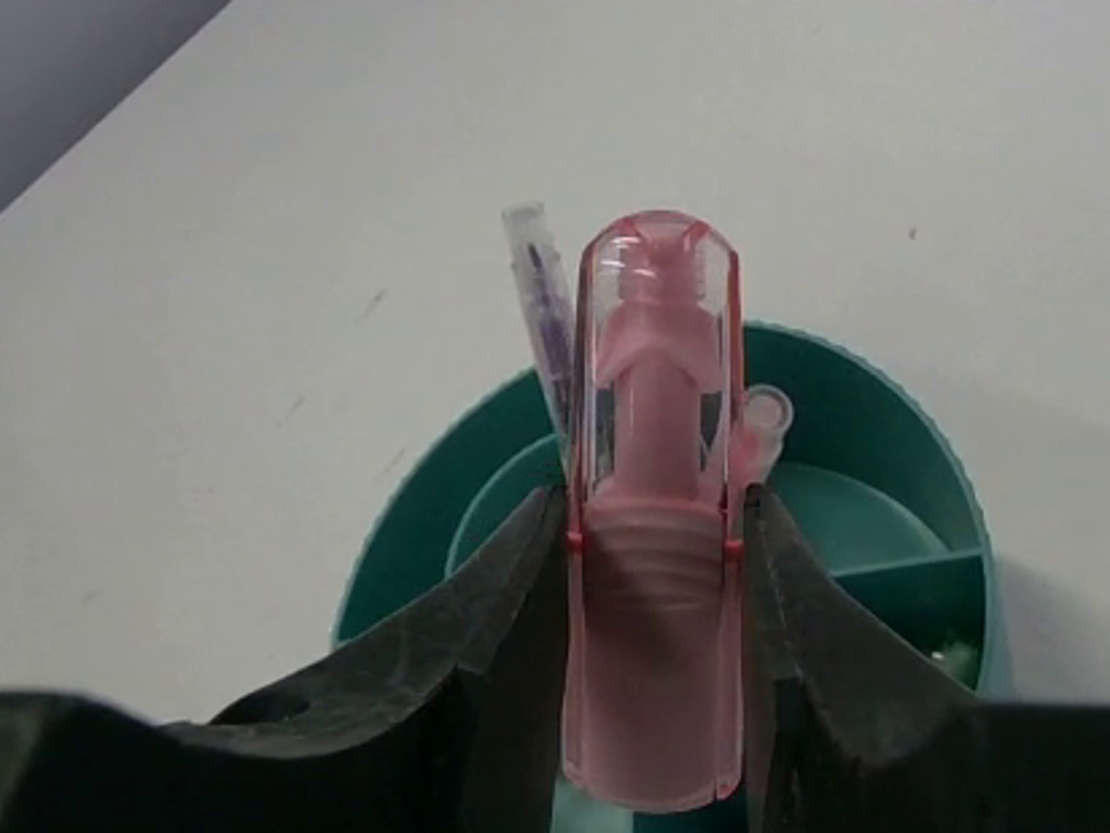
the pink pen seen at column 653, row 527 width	0.9 inches
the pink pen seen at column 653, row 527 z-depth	5.3 inches
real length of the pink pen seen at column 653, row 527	3.1 inches
